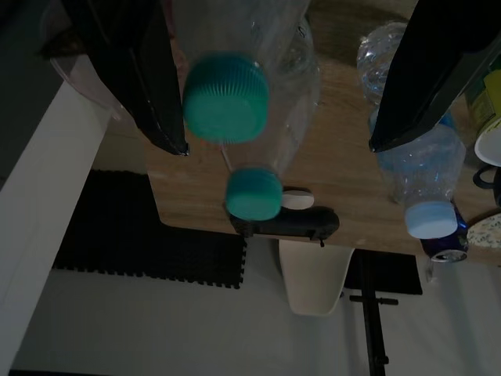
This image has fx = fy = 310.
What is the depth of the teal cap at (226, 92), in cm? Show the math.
Real span ≈ 2.9 cm
Edge pixels: (226, 52), (226, 142)
Span in pixels = 142 - 52 = 90 px
Depth = focal length * real span / span in pixels = 310 * 2.9 / 90 = 10.0 cm
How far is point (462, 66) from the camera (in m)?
0.07
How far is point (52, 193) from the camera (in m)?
0.40
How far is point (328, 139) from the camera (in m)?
0.43
